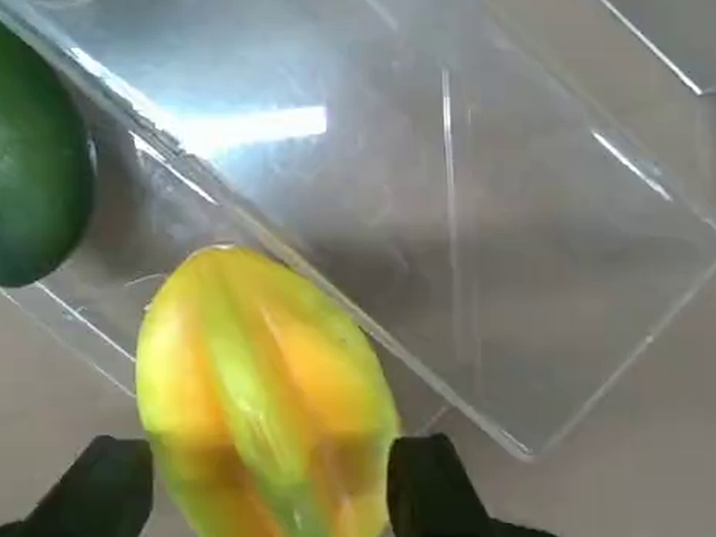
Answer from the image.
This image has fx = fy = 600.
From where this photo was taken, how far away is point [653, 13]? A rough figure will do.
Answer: Around 24 cm
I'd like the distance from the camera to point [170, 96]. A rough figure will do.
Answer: Around 23 cm
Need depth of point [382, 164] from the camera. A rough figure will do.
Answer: Around 24 cm
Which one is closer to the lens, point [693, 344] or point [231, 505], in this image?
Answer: Point [231, 505]
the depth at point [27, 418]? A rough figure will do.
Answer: Around 24 cm
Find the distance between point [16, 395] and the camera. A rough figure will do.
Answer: Around 23 cm
